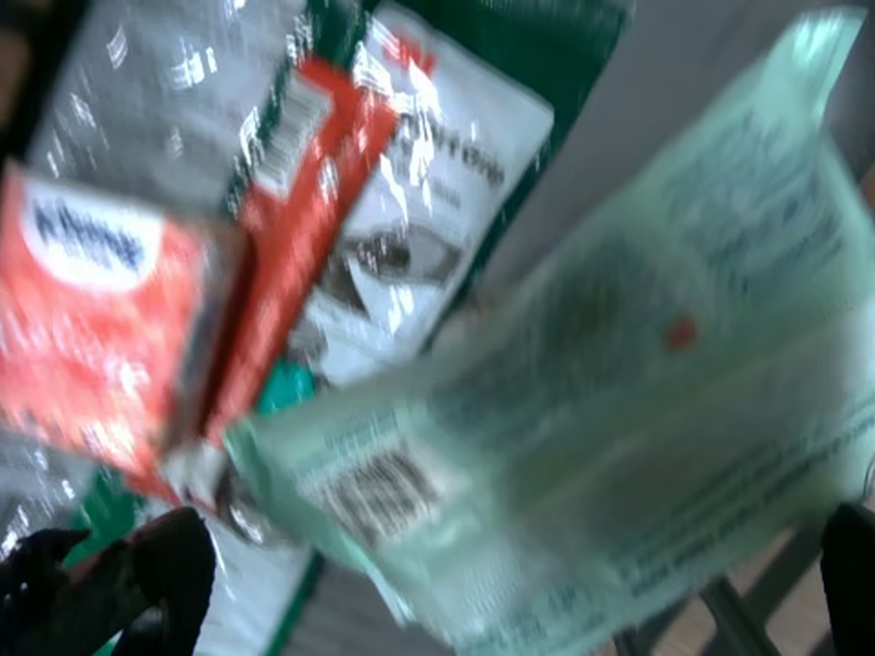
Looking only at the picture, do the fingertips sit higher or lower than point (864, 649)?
higher
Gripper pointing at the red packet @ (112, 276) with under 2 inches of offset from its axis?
no
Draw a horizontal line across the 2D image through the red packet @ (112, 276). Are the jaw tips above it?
no
